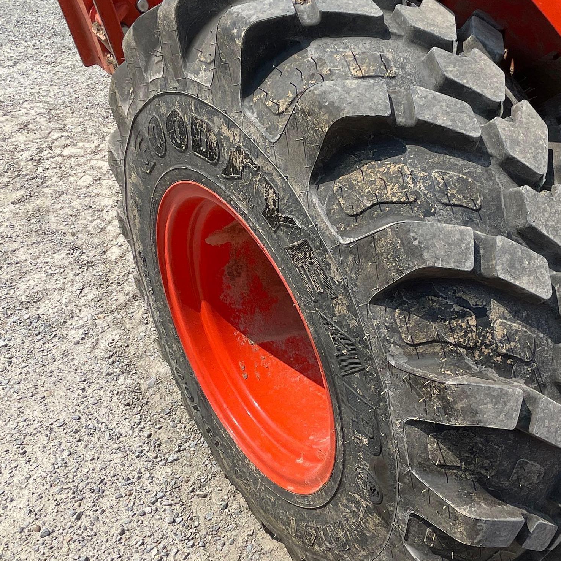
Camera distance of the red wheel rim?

Its depth is about 147.5 centimeters.

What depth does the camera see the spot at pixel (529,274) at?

Around 89.2 centimeters.

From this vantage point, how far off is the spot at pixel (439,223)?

89.8 centimeters from the camera.

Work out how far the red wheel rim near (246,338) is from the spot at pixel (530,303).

Around 66.1 centimeters.

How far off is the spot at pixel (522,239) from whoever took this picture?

Maybe 91.8 centimeters.

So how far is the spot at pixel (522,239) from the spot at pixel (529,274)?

~4.5 centimeters

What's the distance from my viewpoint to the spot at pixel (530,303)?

91.9 centimeters from the camera.

